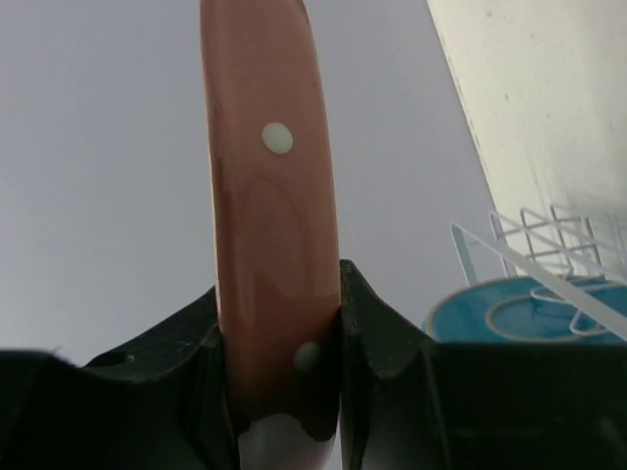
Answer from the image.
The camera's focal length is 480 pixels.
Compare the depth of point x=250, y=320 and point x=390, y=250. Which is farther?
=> Point x=390, y=250
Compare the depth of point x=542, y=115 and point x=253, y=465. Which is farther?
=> Point x=542, y=115
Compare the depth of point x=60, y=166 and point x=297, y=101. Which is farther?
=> Point x=60, y=166
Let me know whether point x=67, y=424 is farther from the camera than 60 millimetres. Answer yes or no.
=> No
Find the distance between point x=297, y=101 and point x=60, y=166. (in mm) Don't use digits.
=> Six hundred forty-six millimetres
